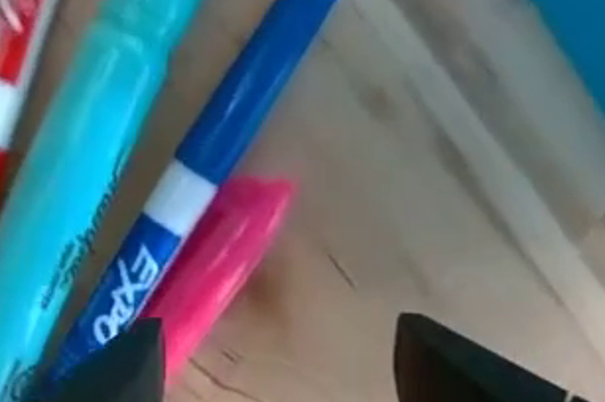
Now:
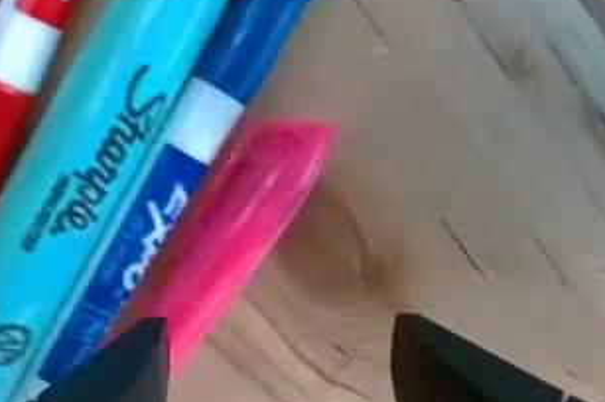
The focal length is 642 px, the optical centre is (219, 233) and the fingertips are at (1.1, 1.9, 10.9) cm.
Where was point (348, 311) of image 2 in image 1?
[237, 323]
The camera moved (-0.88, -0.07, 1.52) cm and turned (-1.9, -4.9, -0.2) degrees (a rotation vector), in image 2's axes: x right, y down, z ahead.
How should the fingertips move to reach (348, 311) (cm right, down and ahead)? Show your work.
Same point in image 1: (237, 323)
Lens distortion: small
Without the rotation = (237, 323) rotated by (1.9, 4.9, 0.2) degrees = (292, 302)
Shift in x = 292 - 348 = -56 px
Pixels from centre = 292 - 219 = 73 px
Depth = (focal length · move right - pixels from centre · move ahead) / shift = (642 · (-0.88) - 73 · 1.52) / (-56) = (-564.96 - 110.96) / (-56) = -675.92 / (-56) = 12.1 cm
Right of the camera = (x - centre x) · depth / focal length = (348 - 219) · 12.1 / 642 = 2.4 cm
Down from the camera = (y - centre y) · depth / focal length = (311 - 233) · 12.1 / 642 = 1.5 cm
From the fingertips = (right, down, depth) - fingertips = (2.4, 1.5, 12.1) - (1.1, 1.9, 10.9) = (1.3, -0.4, 1.2) cm
Between the fingers? maybe
